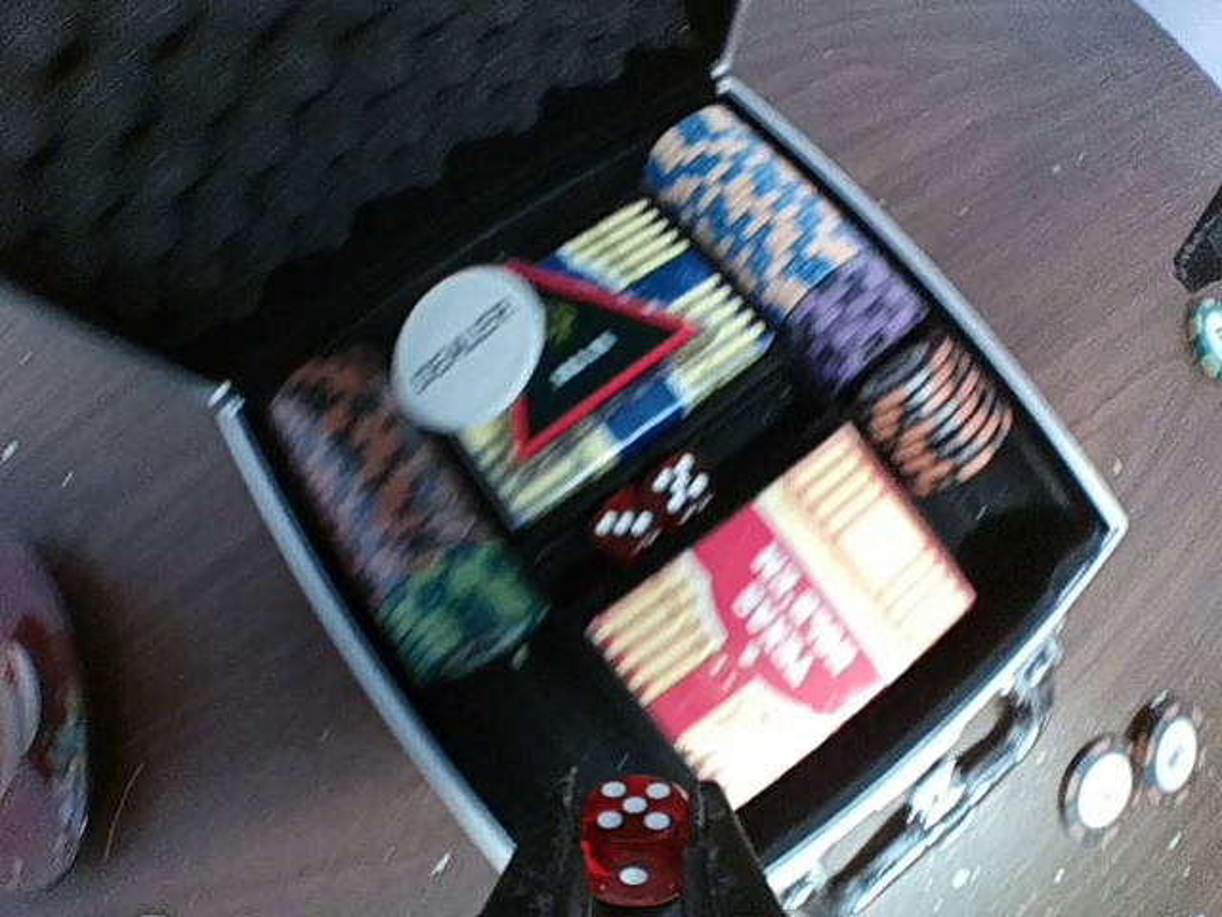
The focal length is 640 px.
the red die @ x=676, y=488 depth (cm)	18
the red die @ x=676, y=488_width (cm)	2
